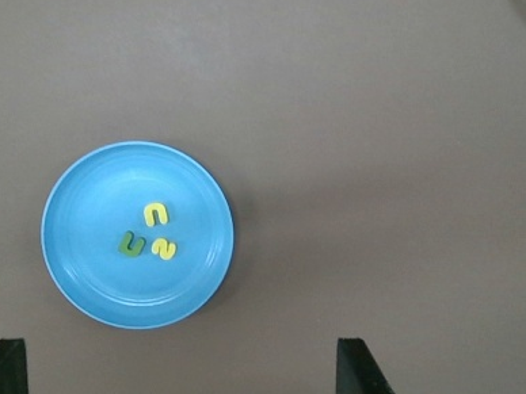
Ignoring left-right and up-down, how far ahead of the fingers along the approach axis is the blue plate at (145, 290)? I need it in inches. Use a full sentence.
The fingertips would draw level with the blue plate at (145, 290) after a forward move of 15.4 inches.
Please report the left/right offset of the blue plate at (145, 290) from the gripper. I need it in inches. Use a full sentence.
The sideways correction needed to align the end effector with the blue plate at (145, 290) is 2.6 inches to the left.
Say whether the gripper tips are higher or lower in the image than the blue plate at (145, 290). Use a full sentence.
In the image, the gripper tips appear lower than the blue plate at (145, 290).
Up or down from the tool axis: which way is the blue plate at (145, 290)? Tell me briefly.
It's down.
